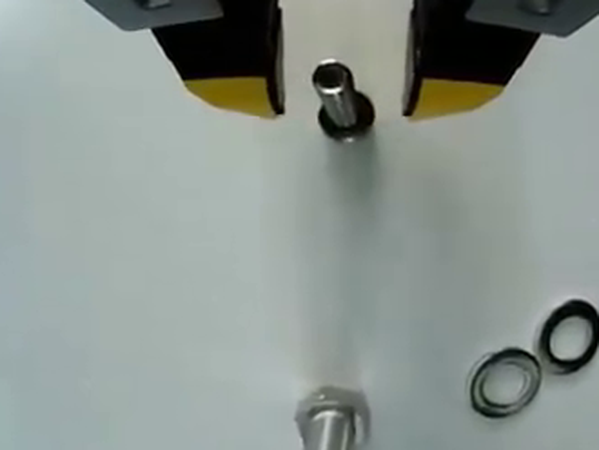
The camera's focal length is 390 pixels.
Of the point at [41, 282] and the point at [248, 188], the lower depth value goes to the point at [248, 188].
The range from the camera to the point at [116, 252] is 16.8 centimetres.
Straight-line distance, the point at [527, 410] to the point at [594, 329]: 5.1 centimetres.
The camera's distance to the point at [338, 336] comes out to 15.3 centimetres.
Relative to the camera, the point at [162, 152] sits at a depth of 15.9 centimetres.
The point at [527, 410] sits 14.1 centimetres from the camera.
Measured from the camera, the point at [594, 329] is 13.1 centimetres away.
